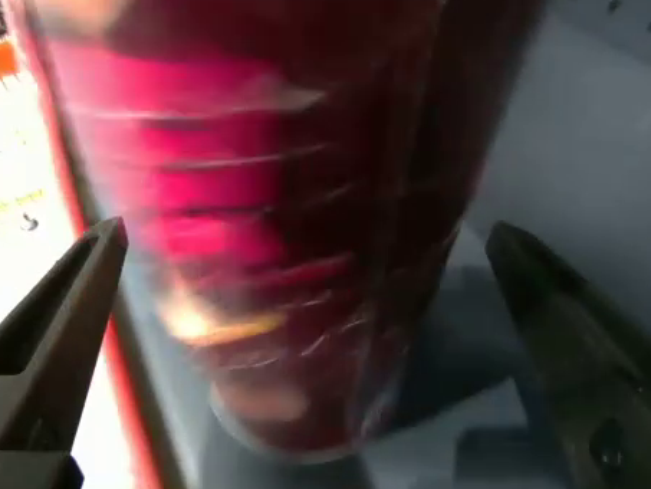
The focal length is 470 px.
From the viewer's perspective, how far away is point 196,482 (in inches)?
5.88

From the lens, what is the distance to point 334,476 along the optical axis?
15.3 centimetres

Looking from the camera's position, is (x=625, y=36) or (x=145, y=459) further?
(x=625, y=36)

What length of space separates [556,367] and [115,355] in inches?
6.07

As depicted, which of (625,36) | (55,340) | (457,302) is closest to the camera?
(55,340)

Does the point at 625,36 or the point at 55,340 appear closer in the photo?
the point at 55,340

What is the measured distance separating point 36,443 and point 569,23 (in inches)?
14.84

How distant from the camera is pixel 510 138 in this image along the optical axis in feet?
0.860

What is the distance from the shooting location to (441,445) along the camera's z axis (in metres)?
0.162

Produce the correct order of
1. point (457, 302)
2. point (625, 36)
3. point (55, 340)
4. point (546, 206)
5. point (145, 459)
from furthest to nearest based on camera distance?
point (625, 36)
point (546, 206)
point (457, 302)
point (145, 459)
point (55, 340)

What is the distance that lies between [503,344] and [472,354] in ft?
0.044

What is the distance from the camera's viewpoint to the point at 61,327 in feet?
0.263

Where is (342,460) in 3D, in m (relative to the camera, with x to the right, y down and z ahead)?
(0.005, 0.072, 0.157)

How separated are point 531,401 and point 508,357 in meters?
0.017

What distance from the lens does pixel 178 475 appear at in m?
0.151

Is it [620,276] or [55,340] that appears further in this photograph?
[620,276]

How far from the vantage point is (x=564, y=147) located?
259mm

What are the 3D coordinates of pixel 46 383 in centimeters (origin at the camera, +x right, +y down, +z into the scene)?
(-4.7, 2.3, 7.4)

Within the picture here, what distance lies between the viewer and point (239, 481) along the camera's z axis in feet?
0.494

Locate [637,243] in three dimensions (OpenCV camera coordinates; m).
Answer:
(0.136, 0.000, 0.220)

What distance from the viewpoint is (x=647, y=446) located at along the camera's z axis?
76 mm

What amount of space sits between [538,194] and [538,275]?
0.147 meters
